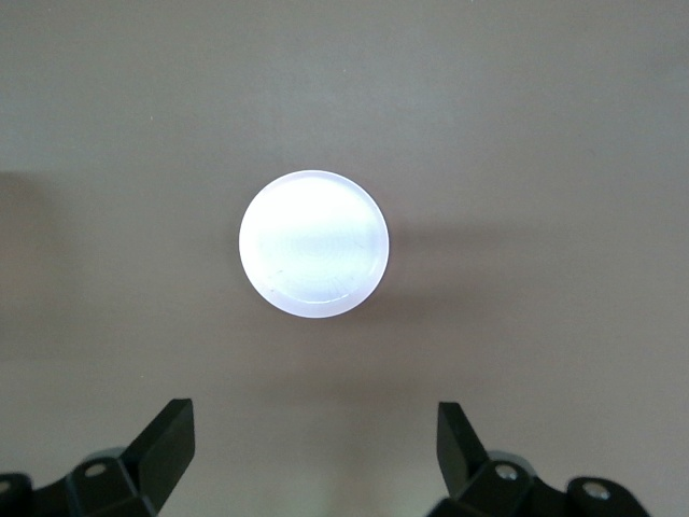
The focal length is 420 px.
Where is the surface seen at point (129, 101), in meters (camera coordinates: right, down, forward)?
(-0.263, -0.192, 0.500)

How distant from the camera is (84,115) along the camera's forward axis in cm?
50.6

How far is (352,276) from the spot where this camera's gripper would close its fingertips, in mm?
369

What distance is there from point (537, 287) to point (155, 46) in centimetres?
55.0

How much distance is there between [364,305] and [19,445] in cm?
55.9

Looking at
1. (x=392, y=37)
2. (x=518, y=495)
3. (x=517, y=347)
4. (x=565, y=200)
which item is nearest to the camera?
(x=518, y=495)

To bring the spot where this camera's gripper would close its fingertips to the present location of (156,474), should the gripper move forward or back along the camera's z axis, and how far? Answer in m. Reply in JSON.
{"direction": "back", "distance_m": 0.043}

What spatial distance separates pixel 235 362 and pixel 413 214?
0.31 meters

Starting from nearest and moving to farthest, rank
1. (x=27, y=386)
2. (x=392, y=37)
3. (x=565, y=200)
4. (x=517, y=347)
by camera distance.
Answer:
1. (x=392, y=37)
2. (x=565, y=200)
3. (x=517, y=347)
4. (x=27, y=386)

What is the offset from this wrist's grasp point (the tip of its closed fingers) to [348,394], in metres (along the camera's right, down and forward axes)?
(0.012, 0.126, 0.411)

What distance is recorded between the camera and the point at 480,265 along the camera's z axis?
1.728 ft

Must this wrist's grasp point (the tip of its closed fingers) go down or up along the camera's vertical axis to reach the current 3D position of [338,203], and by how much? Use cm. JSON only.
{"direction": "up", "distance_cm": 13.0}

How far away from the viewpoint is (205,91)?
494 mm

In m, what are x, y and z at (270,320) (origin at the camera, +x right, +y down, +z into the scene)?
(-0.102, 0.080, 0.555)

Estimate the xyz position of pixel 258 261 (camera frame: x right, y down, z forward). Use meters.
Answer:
(-0.112, 0.001, 0.527)

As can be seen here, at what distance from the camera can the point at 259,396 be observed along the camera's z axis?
1.907 feet

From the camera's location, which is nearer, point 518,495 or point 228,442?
point 518,495

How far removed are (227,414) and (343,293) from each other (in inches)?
9.76

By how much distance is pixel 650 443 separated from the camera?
568mm

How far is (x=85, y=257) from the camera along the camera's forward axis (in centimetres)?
54.7

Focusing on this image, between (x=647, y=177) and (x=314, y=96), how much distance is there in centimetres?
40.8

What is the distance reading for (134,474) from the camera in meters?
0.11

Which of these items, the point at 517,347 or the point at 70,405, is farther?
the point at 70,405

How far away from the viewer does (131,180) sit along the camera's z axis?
52.1 cm

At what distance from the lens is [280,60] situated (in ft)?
1.58

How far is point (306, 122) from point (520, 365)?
1.372 feet

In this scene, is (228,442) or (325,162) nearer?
(325,162)
